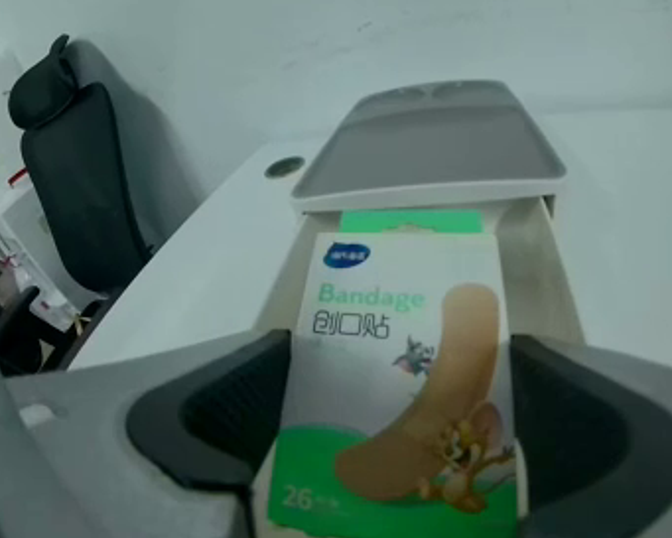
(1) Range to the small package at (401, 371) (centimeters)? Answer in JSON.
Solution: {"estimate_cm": 9.1}
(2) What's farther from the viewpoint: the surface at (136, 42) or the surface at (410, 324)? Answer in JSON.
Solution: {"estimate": "surface at (136, 42)"}
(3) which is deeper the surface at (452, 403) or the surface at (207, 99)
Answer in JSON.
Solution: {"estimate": "surface at (207, 99)"}
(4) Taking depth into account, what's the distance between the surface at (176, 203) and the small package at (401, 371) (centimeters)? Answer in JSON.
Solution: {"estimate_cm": 90.5}
